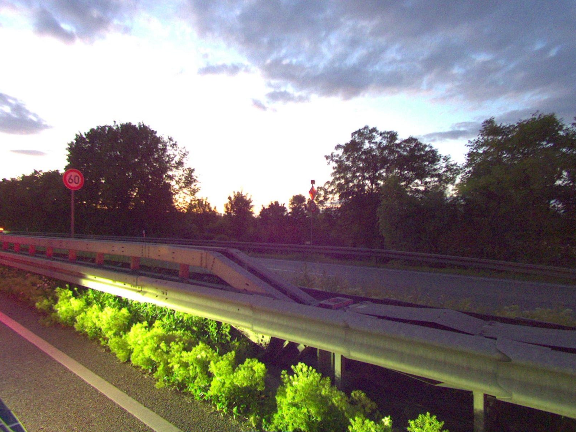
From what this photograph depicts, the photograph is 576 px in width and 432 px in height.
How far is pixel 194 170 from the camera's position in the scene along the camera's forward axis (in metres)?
38.2

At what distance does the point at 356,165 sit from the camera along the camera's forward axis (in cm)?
3395

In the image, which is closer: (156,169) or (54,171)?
(156,169)

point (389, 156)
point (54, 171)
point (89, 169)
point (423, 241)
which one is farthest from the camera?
point (54, 171)

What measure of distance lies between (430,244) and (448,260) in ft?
12.6

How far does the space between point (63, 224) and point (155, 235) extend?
20992 millimetres

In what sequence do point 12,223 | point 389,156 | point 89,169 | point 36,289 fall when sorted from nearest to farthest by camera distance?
point 36,289, point 389,156, point 89,169, point 12,223

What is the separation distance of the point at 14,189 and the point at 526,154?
72119 millimetres

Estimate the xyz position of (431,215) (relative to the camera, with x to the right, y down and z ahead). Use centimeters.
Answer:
(731, -2, 1880)

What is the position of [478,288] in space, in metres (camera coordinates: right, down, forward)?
(5.19, 1.92, 10.12)

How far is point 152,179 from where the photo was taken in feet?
116

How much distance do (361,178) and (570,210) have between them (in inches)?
918

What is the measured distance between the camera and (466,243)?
1708 centimetres

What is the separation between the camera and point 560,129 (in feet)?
43.7

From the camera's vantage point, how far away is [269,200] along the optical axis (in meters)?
78.8

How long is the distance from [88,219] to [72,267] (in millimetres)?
40119

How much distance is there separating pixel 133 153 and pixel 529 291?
33.1 meters

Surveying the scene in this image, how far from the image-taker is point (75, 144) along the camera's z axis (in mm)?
36654

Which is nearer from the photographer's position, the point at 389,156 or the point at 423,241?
the point at 423,241

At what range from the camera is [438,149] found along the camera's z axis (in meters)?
32.3

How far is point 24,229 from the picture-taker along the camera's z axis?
185 feet

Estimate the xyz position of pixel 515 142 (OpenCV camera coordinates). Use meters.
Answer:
(8.71, -2.74, 14.29)

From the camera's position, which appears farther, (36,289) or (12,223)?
(12,223)
